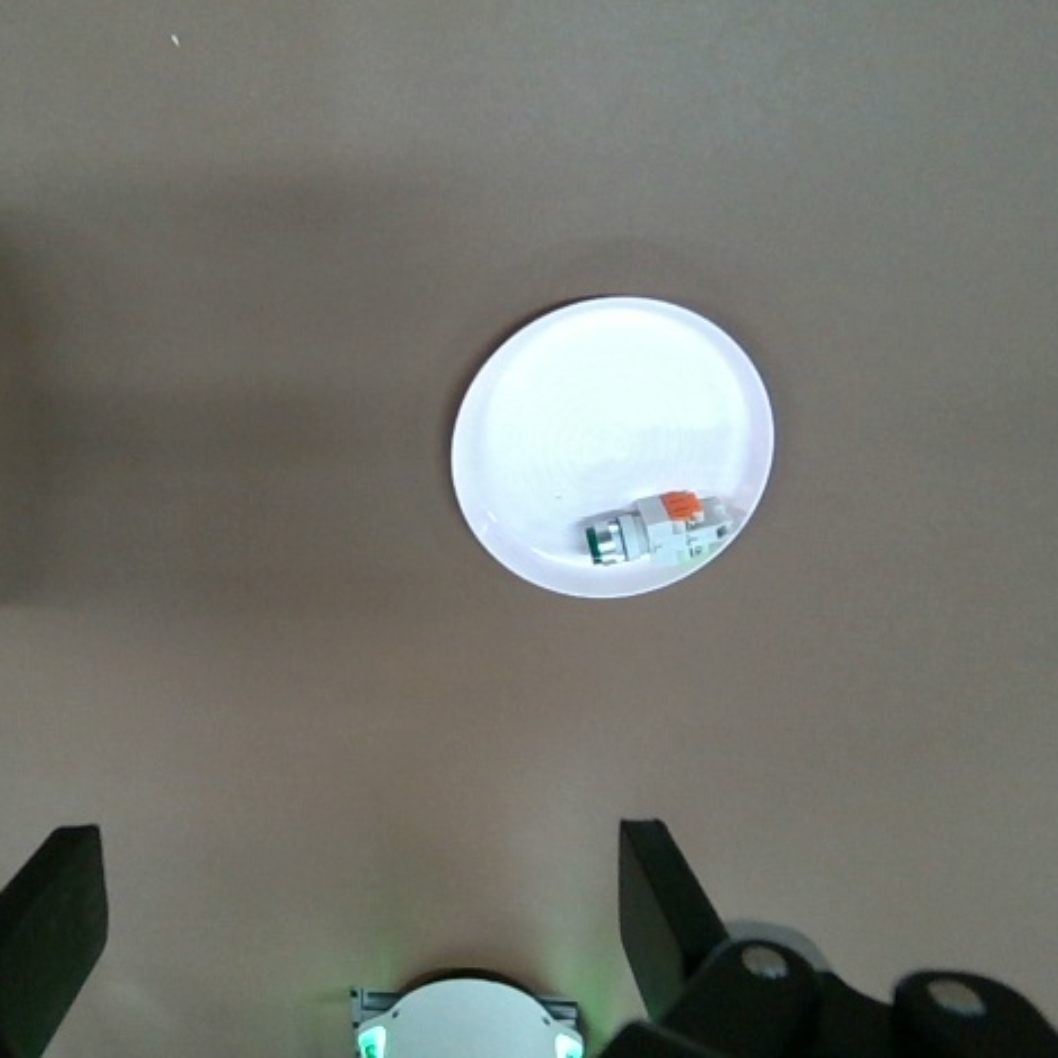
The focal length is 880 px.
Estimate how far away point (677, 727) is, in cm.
60.3
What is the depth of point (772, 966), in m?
0.10
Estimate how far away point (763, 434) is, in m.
0.51
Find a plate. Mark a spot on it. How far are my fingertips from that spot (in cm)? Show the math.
Where the fingertips would meet: pixel (362, 837), depth: about 16.4 cm
Plate: pixel (619, 402), depth: about 50.7 cm
Forward = object depth - fingertip depth = 50.7 - 16.4 = 34.3 cm
Right of the fingertips: about 12.6 cm
Down from the fingertips: about -12.8 cm
Distance = sqrt(forward^2 + right^2 + down^2) = sqrt(34.3^2 + 12.6^2 + (-12.8)^2) = 38.7 cm
